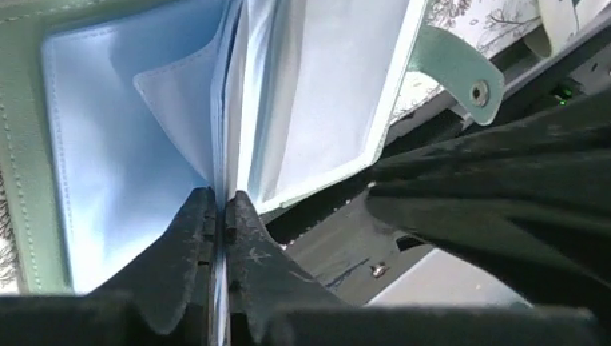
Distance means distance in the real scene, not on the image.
The vector from the point at (x=348, y=68) to the point at (x=20, y=58) has a length of 11 cm.
Relative to the camera, the point at (x=487, y=206) sits at a depth of 12 cm.
By my estimate, the point at (x=189, y=203) is 13 cm from the camera.
Between the point at (x=348, y=68) and the point at (x=596, y=116), the one that comes first in depth is the point at (x=596, y=116).
The distance from the camera to the point at (x=473, y=221) is 12 cm.
